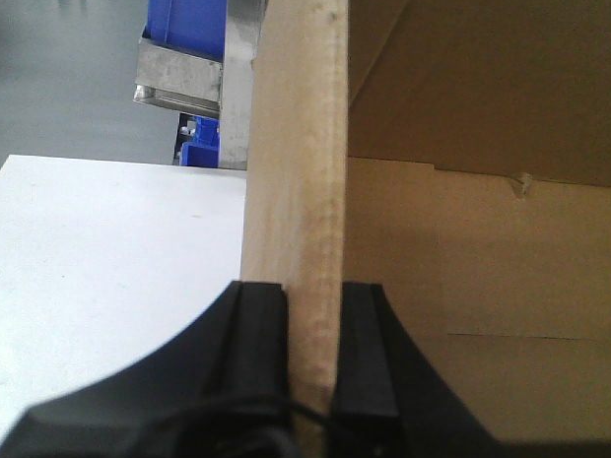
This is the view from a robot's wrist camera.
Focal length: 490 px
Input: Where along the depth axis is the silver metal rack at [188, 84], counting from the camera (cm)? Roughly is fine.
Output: It's roughly 73 centimetres from the lens.
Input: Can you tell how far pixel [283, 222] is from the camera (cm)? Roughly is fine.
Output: That's 12 centimetres.
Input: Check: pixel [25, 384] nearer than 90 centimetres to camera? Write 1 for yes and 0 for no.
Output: 1
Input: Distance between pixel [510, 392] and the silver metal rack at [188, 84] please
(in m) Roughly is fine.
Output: Estimated: 0.60 metres.
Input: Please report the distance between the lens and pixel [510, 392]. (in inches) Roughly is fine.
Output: Close to 13 inches.
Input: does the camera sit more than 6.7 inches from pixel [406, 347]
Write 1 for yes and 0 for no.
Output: 0
